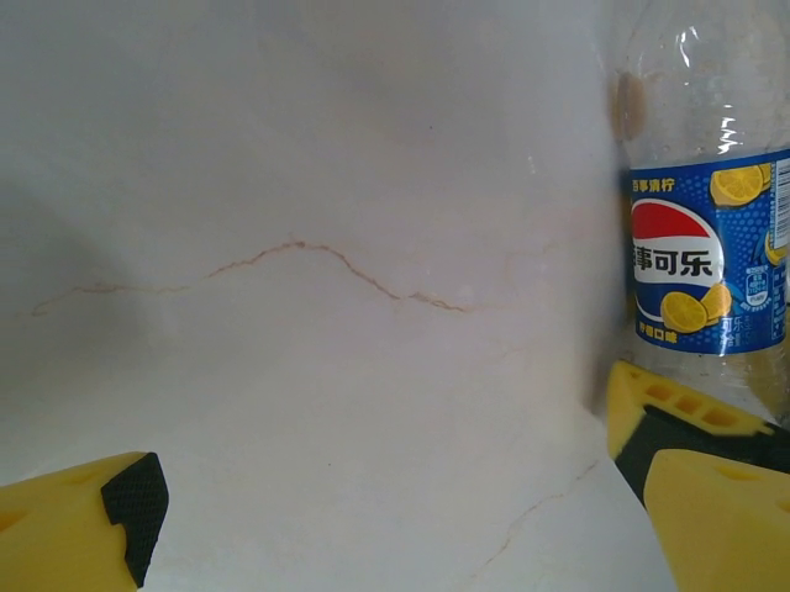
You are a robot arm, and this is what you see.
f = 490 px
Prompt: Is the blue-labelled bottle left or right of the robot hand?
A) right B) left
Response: A

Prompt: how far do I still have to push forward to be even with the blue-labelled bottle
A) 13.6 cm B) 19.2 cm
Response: A

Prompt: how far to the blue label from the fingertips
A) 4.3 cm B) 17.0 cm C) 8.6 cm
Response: B

